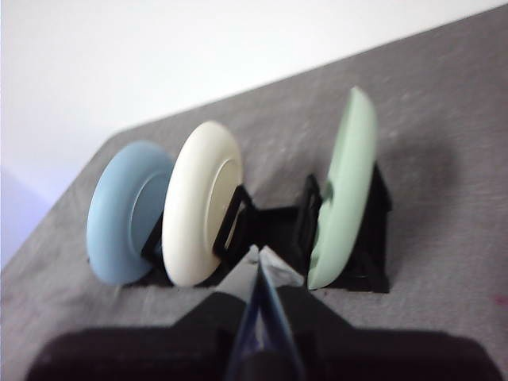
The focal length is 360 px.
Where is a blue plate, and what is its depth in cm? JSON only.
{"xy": [120, 210], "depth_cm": 42.5}
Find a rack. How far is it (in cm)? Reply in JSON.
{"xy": [369, 239], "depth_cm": 32.5}
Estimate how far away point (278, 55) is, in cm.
76.7
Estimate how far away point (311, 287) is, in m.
0.316
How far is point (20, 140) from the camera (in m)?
1.208
